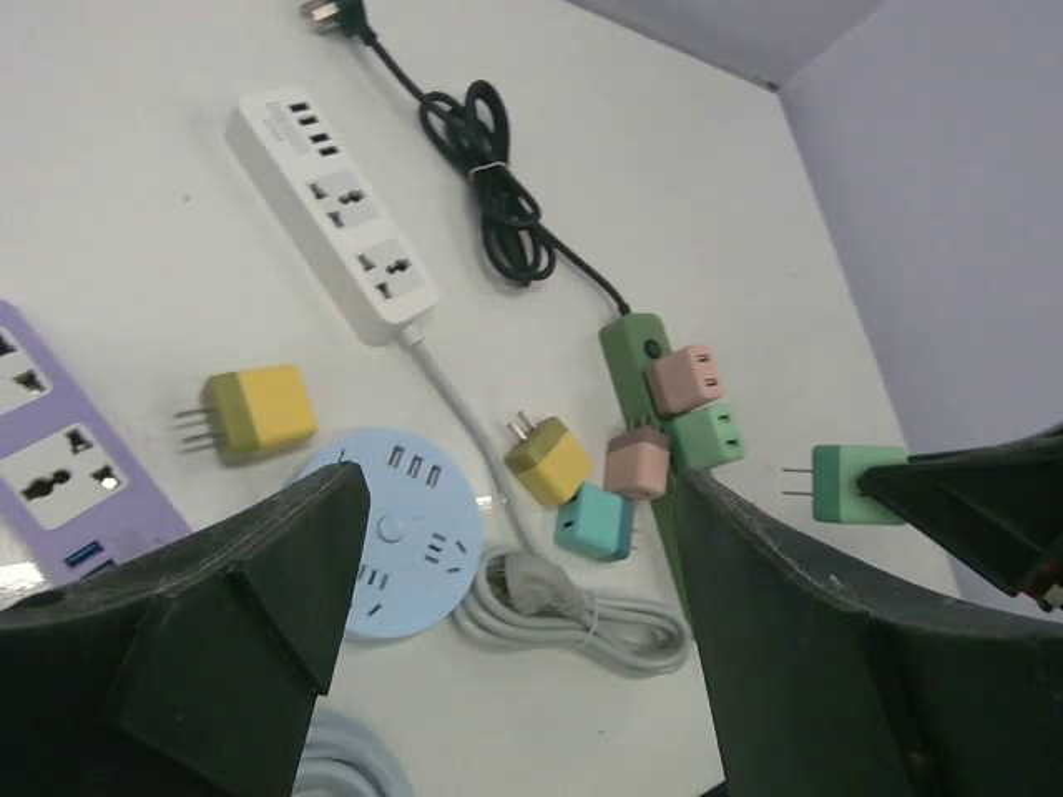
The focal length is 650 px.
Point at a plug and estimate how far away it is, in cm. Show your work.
Position in the image: (548, 460)
Edges: (514, 422), (577, 491)
Size in the image = sqrt((577 - 514)^2 + (491 - 422)^2) = 93 px
Real size: about 6.0 cm
Depth = focal length * real size / size in the image = 650 * 6.0 / 93 = 41.9 cm
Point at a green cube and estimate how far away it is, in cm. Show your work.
Position in the image: (706, 435)
Edges: (673, 449), (737, 427)
Size in the image = sqrt((737 - 673)^2 + (449 - 427)^2) = 68 px
Real size: about 4.7 cm
Depth = focal length * real size / size in the image = 650 * 4.7 / 68 = 44.9 cm
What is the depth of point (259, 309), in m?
0.360
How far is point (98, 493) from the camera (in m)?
0.264
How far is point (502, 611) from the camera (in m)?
0.353
